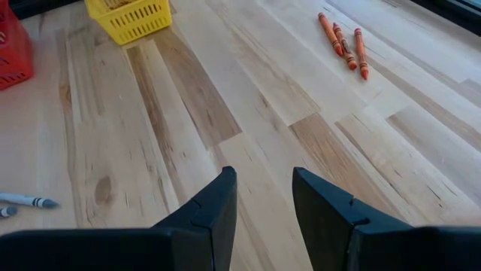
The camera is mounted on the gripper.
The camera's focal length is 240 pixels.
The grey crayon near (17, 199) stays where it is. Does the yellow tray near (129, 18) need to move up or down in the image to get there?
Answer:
down
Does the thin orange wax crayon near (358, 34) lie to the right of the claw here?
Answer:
yes
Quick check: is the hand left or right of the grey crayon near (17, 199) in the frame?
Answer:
right
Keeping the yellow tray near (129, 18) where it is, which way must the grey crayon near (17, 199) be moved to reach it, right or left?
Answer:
right
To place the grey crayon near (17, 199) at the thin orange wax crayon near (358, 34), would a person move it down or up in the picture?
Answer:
up
